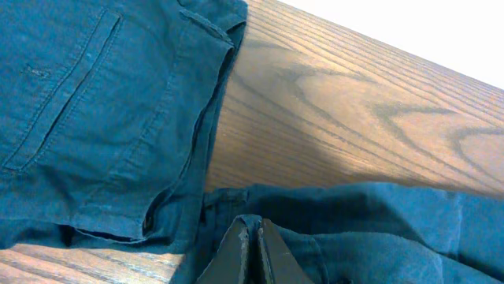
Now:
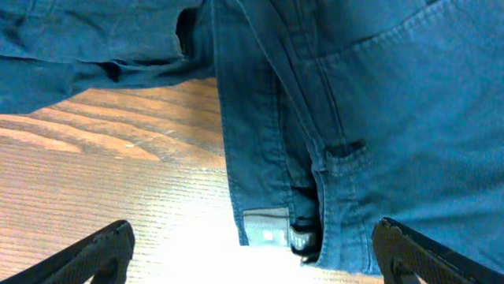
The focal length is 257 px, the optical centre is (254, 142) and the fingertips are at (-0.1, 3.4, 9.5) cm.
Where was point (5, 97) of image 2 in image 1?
out of view
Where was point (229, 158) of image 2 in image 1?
out of view
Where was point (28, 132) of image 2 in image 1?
out of view
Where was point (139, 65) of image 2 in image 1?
[98, 236]
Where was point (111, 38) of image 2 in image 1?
[77, 213]
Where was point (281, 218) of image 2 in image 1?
out of view
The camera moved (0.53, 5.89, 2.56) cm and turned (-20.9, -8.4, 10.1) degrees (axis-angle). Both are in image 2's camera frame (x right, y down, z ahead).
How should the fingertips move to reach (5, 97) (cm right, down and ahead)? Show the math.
Same point in image 1: out of view, so can't triangulate
Estimated depth: about 16.1 cm
Right of the camera: about -15.8 cm
Down from the camera: about -2.8 cm
Offset = (right, down, depth) - fingertips = (-15.8, -2.8, 16.1) - (-0.1, 3.4, 9.5) = (-15.7, -6.2, 6.6) cm
Between the fingers? no
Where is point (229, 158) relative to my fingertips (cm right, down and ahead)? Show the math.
Same point in image 1: out of view, so can't triangulate
Estimated depth: about 18.3 cm
Right of the camera = (x - centre x) * depth / focal length = (229 - 254) * 18.3 / 257 = -1.8 cm
Down from the camera = (y - centre y) * depth / focal length = (158 - 142) * 18.3 / 257 = 1.1 cm
Offset = (right, down, depth) - fingertips = (-1.8, 1.1, 18.3) - (-0.1, 3.4, 9.5) = (-1.7, -2.3, 8.8) cm
Between the fingers? no
